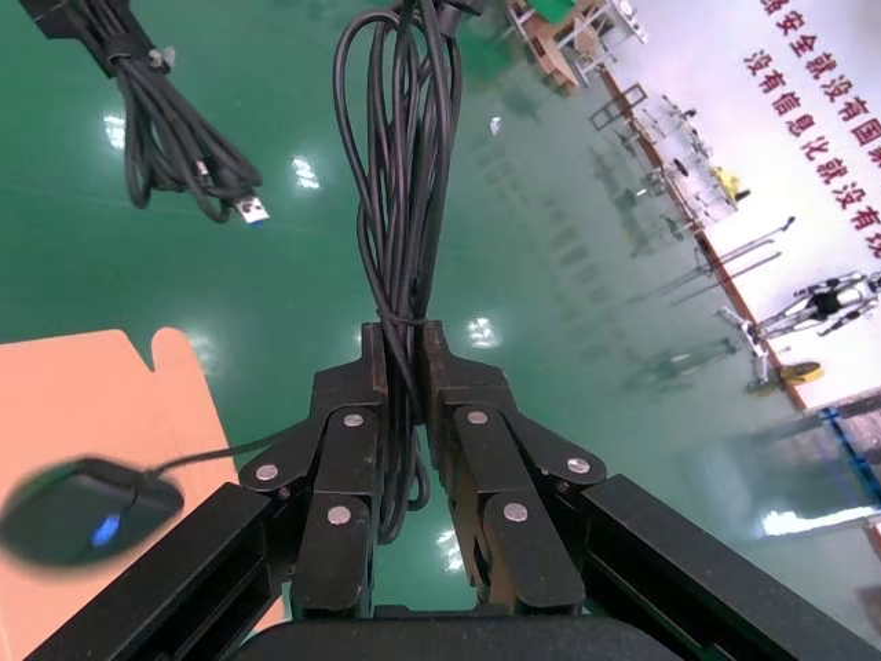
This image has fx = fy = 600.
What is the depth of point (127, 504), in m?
0.525
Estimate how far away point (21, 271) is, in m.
0.618
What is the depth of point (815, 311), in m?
3.797
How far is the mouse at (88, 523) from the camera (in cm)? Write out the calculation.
Actual size ≈ 8.6 cm
Opposite edges: (68, 461), (101, 559)
Size in the image = √((101 - 68)² + (559 - 461)²) = 103 px
Distance from the camera = focal length × actual size / size in the image = 600 × 8.6 / 103 = 50.1 cm
